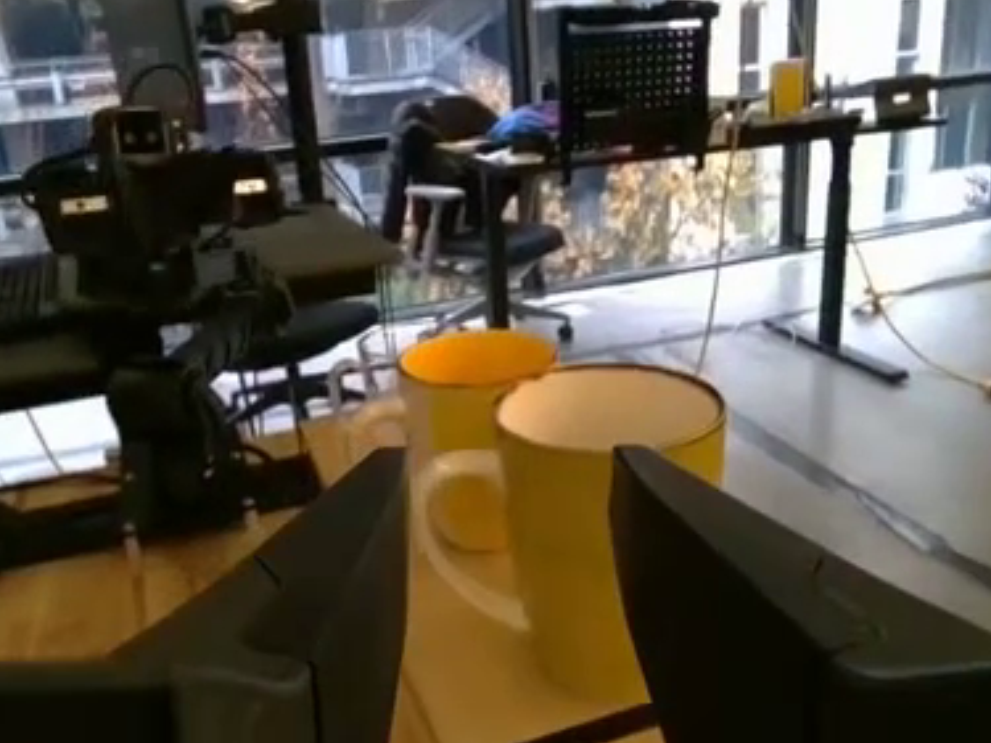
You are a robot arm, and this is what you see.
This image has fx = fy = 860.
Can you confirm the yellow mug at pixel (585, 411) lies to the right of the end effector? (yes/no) yes
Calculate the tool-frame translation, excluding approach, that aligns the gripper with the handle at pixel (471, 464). right: 0.2cm, then down: 11.3cm
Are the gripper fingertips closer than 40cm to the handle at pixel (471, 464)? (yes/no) yes
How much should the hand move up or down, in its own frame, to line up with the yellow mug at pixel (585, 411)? down: 10.0cm
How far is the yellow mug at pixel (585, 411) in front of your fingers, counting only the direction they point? about 22.8cm
